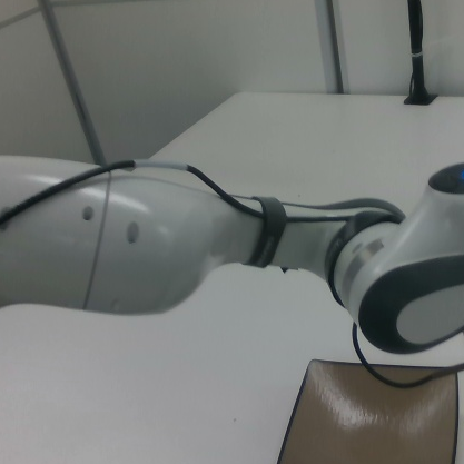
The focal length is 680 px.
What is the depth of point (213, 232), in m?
0.523
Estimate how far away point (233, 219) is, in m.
0.582
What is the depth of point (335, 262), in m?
0.613
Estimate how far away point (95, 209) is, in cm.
46.3
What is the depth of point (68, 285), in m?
0.466
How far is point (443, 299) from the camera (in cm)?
53.5
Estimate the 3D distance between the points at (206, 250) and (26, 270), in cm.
12.9
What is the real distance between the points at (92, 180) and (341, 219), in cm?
24.8
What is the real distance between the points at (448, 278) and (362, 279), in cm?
7.0
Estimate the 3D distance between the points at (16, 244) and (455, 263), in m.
0.329
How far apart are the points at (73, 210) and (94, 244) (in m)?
0.026
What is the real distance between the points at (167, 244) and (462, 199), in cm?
23.3
